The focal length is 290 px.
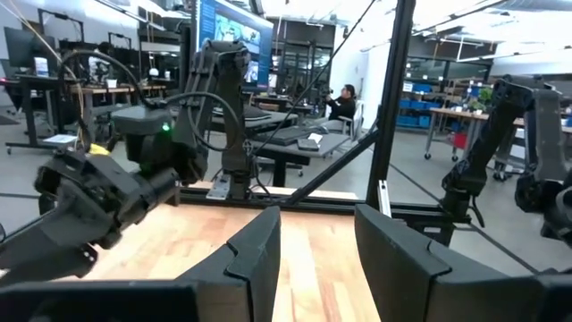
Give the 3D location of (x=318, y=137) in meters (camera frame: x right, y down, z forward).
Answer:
(0.150, -0.132, 1.432)

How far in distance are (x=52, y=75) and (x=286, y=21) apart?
3.62m

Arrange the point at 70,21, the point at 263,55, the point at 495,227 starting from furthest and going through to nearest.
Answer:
1. the point at 70,21
2. the point at 495,227
3. the point at 263,55

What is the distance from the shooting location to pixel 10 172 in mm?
3059

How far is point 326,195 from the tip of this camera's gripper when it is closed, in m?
0.77

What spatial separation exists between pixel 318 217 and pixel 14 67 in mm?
4635

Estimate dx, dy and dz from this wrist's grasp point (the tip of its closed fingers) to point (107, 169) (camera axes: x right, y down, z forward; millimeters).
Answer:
(-183, -14, 166)

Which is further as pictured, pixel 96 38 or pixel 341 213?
pixel 96 38

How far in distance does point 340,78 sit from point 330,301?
507.0 centimetres

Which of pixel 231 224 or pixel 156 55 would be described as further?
pixel 156 55

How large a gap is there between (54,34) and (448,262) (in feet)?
18.57

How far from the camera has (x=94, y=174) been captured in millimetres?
273

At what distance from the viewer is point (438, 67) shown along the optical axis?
5.39 metres

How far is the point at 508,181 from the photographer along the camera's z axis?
175.87 inches

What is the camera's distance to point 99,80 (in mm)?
4336

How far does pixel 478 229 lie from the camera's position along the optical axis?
2.71 meters

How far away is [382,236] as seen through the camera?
0.08m

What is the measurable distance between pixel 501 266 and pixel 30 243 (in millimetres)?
2710

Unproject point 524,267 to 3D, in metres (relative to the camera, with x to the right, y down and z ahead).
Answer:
(1.760, 0.775, 2.135)

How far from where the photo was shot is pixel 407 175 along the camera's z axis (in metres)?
3.86

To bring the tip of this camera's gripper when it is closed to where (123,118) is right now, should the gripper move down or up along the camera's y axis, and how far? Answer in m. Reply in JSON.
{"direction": "up", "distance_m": 0.072}

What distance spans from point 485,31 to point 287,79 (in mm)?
3476

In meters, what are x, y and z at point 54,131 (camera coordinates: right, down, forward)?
(-3.149, -0.433, 3.861)

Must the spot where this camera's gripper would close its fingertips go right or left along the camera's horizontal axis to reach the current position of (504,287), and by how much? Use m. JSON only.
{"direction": "right", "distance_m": 0.020}

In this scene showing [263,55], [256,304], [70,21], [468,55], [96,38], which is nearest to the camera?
[256,304]

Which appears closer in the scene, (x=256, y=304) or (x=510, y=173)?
(x=256, y=304)

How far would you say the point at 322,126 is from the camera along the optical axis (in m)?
1.67
